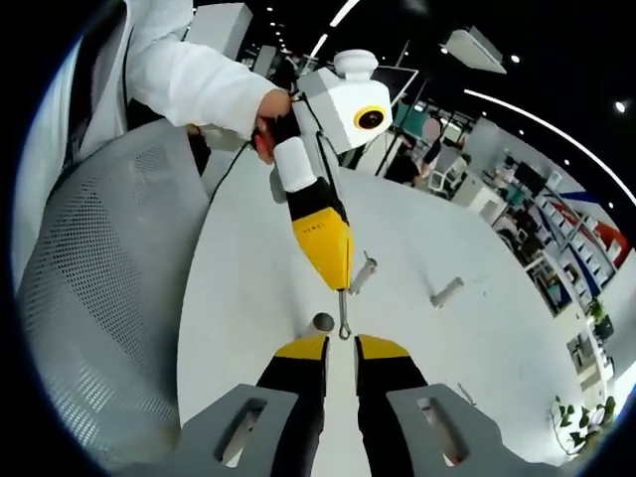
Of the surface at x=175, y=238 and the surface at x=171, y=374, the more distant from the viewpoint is the surface at x=175, y=238.
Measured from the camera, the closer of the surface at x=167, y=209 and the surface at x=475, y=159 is the surface at x=167, y=209.
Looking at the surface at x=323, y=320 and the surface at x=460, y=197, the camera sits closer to the surface at x=323, y=320.
